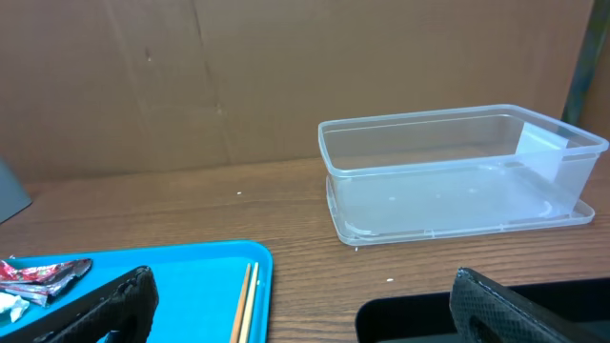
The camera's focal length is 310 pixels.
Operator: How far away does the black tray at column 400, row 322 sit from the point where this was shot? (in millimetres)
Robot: About 260 millimetres
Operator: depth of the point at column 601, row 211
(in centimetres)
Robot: About 39.7 centimetres
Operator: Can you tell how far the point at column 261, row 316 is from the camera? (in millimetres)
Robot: About 287 millimetres
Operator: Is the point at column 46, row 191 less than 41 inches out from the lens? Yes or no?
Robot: Yes
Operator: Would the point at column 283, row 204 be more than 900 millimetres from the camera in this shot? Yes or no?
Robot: No
